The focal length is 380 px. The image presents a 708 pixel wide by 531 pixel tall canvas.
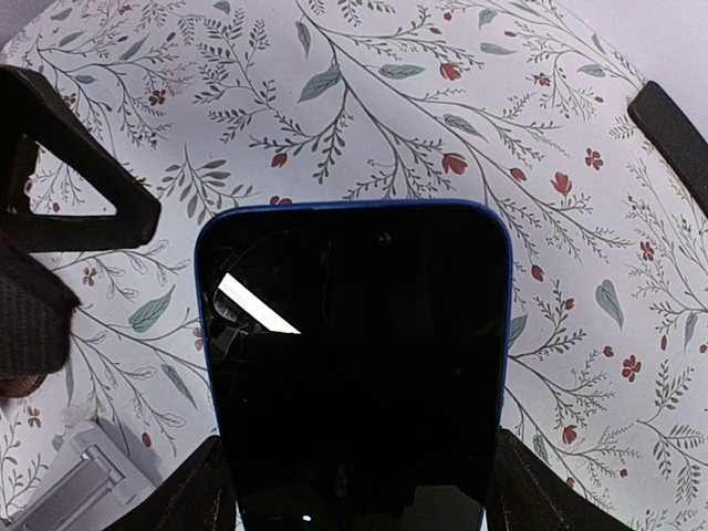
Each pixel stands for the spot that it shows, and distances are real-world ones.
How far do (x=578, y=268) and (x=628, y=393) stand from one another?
0.289ft

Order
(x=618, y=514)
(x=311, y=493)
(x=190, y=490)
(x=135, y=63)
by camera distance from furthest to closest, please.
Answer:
(x=135, y=63) → (x=618, y=514) → (x=311, y=493) → (x=190, y=490)

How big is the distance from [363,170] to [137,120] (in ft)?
0.520

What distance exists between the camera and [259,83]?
8.72 inches

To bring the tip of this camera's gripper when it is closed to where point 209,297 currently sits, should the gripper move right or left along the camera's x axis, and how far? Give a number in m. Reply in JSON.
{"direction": "left", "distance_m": 0.035}

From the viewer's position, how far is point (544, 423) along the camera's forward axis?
17.9 cm

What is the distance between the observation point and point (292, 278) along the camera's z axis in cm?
8.1

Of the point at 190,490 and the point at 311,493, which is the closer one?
the point at 190,490

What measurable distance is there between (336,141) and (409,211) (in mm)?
149

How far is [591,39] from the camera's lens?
0.251m

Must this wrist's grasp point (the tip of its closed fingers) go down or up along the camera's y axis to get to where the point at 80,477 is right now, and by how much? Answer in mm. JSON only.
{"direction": "down", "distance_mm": 54}

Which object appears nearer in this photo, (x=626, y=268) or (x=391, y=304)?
(x=391, y=304)

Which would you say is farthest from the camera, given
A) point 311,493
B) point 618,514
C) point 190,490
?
point 618,514

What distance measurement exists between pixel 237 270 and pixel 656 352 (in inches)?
10.09

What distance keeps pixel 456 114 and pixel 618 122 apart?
0.465ft

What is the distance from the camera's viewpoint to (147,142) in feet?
0.688

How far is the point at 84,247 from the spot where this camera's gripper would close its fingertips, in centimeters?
10.8

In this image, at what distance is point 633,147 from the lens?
0.224 metres

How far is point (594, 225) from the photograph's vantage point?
0.207 metres

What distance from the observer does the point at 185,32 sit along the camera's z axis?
234 millimetres

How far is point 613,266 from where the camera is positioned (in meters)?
0.202

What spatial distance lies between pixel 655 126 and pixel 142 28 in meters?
0.429

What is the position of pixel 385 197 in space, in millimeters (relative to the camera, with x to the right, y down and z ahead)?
(17, -36, 205)

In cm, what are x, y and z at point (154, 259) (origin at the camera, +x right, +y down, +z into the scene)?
(-11.3, -0.2, 19.2)

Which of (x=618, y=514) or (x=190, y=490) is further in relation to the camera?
(x=618, y=514)

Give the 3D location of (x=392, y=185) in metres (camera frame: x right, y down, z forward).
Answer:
(0.021, -0.044, 0.207)

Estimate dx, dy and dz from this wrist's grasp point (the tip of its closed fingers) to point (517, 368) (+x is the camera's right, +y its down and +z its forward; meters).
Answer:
(0.086, 0.005, 0.092)
